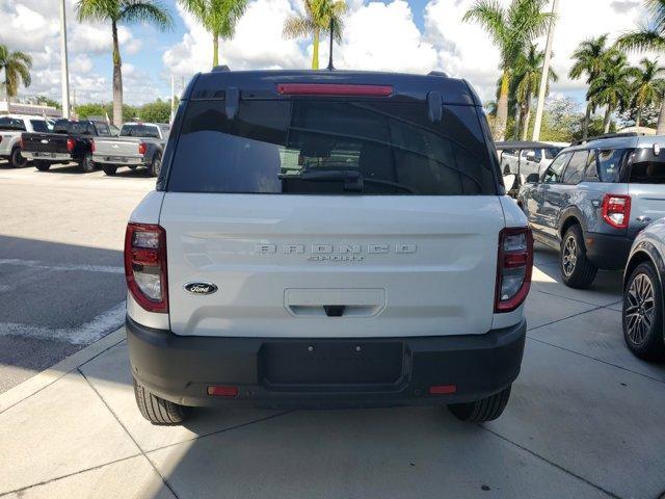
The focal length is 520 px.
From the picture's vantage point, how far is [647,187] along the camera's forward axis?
17.5 feet

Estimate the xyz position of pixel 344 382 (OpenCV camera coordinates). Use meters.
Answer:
(0.05, 0.59, 2.31)

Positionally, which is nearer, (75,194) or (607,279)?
(607,279)

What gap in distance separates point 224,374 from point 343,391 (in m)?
0.53

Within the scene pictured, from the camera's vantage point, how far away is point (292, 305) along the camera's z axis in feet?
7.47

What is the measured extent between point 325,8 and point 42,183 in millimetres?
17959

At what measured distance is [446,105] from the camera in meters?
2.52

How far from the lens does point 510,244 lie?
239 centimetres

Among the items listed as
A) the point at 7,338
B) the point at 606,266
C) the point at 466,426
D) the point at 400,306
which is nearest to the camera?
the point at 400,306

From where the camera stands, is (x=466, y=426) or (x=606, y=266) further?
(x=606, y=266)

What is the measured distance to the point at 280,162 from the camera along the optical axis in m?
2.36

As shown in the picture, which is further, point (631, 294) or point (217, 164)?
point (631, 294)

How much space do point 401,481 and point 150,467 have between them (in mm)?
1281

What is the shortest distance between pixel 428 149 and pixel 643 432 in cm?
221

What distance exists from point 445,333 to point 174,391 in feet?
4.11

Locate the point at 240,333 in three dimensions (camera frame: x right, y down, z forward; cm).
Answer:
(-40, 37, 229)

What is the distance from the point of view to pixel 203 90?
249 cm

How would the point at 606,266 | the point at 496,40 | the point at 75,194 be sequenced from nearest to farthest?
the point at 606,266 < the point at 75,194 < the point at 496,40

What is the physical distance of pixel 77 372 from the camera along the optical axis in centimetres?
370

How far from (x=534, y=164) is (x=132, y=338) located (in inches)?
660

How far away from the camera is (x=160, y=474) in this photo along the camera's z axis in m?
2.61

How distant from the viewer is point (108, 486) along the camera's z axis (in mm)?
2521

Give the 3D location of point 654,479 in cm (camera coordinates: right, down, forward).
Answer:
(165, 118, 267)
